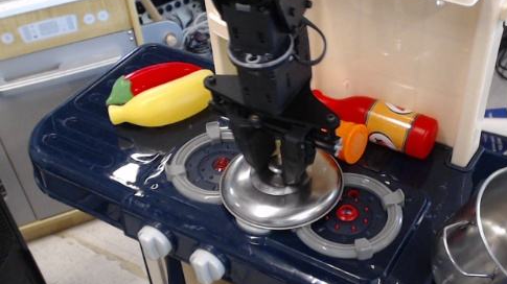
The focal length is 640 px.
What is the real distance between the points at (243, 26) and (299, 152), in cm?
9.5
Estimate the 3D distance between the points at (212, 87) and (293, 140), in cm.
6.7
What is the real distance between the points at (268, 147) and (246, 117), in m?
0.044
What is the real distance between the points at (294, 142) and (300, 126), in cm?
1.1
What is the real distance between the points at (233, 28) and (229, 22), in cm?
0.4
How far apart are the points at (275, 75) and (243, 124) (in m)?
0.058
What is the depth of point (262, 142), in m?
0.461
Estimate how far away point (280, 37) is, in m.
0.372
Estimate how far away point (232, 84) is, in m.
0.427
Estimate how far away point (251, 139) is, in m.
0.443
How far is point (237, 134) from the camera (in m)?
0.438
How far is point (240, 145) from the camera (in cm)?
44.8
